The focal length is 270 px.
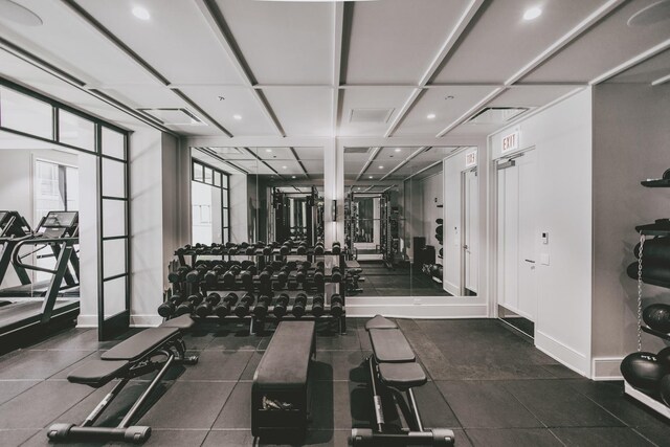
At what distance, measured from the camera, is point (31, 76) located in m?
2.34

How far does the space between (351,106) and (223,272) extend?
8.49 feet

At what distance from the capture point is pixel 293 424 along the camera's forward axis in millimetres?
1837

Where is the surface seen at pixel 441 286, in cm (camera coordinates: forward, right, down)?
(524, 203, 120)

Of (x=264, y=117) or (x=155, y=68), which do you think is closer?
(x=155, y=68)

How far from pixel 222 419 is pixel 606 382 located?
10.8ft

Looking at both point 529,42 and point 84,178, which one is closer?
point 529,42

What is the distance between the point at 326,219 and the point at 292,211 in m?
1.24

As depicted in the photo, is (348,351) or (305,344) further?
(348,351)

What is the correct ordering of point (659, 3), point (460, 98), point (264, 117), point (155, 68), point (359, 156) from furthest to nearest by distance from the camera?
point (359, 156) → point (264, 117) → point (460, 98) → point (155, 68) → point (659, 3)

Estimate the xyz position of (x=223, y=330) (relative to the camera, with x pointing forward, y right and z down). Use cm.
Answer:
(365, -148, 142)

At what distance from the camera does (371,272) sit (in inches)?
243

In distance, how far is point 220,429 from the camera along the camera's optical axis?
192cm

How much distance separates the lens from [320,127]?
3.65 meters

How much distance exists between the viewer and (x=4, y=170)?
470 centimetres

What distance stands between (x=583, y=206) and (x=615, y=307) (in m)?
0.93

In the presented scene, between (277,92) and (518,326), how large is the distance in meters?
4.17

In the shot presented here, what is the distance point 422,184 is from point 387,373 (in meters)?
4.51

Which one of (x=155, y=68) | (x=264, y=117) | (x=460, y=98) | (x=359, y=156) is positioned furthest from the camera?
(x=359, y=156)

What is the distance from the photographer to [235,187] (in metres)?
5.04

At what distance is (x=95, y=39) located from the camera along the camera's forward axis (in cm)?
184

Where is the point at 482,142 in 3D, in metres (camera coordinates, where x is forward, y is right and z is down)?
(4.07, 2.18, -1.20)

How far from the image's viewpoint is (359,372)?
261cm
